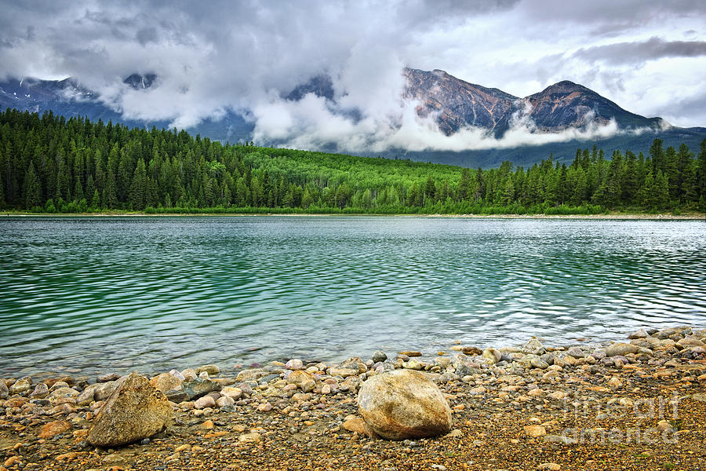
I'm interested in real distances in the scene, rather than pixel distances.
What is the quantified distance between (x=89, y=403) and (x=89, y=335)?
8537 millimetres

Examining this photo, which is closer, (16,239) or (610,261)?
(610,261)

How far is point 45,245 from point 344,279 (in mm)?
46323

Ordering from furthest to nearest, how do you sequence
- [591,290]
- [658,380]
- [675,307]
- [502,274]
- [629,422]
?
[502,274] → [591,290] → [675,307] → [658,380] → [629,422]

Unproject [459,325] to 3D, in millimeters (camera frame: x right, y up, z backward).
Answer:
(4654, -3933, -20078)

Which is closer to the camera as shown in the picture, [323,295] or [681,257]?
[323,295]

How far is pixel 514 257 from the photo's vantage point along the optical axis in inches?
1928

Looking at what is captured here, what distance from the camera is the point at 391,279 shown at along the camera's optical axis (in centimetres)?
3381

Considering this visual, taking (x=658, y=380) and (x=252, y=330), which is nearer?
(x=658, y=380)

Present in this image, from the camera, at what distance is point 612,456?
7.09m

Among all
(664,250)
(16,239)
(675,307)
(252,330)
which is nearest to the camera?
(252,330)

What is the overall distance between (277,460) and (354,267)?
109ft

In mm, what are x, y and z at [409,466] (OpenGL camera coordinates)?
(867, -3572, -7090)

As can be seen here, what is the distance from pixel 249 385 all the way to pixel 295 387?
1231 millimetres

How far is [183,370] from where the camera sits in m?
13.2

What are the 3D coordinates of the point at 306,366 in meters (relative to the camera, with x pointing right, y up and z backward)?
(-1.41, -3.96, -13.90)

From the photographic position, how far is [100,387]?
11.3 m

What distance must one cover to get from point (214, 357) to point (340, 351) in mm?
4262

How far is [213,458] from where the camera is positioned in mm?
7551

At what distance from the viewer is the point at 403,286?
101 feet

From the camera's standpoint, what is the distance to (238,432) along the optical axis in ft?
28.7

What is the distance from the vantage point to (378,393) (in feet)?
27.9

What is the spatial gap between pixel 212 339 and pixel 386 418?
36.5ft
